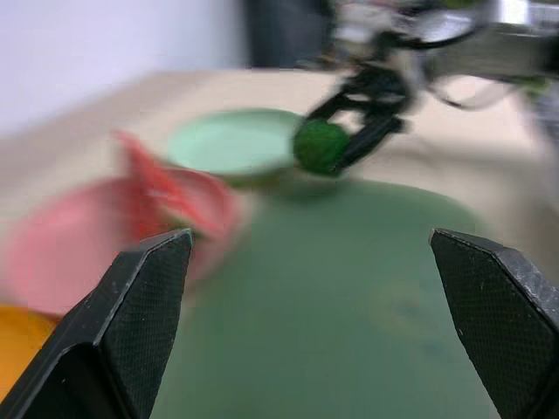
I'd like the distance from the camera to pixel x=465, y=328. 83 millimeters
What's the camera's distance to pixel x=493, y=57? 321 millimeters
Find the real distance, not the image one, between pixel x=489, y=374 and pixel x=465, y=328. 12 millimeters
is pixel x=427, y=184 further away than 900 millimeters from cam no
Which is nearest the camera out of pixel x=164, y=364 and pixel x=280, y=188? pixel x=164, y=364
